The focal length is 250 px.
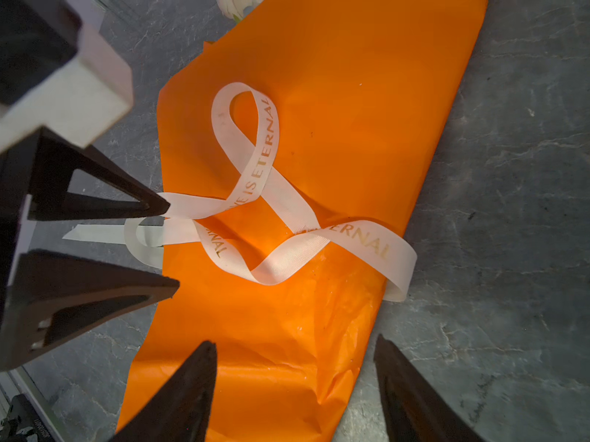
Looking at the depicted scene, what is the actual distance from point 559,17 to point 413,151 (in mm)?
134

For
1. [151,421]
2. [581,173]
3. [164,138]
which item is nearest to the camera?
[151,421]

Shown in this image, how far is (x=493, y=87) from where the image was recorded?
0.176 meters

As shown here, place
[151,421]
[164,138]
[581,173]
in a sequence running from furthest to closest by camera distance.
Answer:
[164,138], [581,173], [151,421]

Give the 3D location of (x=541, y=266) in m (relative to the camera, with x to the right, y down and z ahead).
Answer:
(0.149, 0.026, 0.151)

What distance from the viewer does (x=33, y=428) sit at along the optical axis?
36.4 cm

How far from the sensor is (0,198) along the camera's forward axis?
10.4 centimetres

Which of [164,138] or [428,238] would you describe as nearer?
[428,238]

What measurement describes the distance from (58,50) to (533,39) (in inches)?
10.43

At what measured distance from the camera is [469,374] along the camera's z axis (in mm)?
159

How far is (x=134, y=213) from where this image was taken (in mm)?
188

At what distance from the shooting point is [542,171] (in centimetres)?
15.7

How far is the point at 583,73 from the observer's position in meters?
0.155

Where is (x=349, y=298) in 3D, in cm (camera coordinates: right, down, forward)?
(3.8, 5.0, 17.5)

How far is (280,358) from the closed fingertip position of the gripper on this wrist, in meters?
0.115

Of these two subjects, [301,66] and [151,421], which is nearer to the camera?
[151,421]

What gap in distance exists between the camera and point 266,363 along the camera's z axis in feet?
0.649

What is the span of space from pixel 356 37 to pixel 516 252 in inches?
6.85

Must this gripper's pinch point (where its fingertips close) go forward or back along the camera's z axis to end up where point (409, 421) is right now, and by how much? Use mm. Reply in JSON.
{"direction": "back", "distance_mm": 24}

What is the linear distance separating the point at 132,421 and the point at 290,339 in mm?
151

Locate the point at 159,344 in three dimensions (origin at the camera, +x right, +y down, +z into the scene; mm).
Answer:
(-122, 104, 227)

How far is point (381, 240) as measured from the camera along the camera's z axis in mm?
158

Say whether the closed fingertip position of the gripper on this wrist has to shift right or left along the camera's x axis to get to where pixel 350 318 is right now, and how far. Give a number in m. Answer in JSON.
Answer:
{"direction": "right", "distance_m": 0.039}

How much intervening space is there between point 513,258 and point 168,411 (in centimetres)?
19.5

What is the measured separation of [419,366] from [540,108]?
18.1 centimetres

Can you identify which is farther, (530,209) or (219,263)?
(219,263)

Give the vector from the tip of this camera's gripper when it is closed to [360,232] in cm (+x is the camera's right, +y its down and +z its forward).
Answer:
(4.3, -4.1, 6.5)
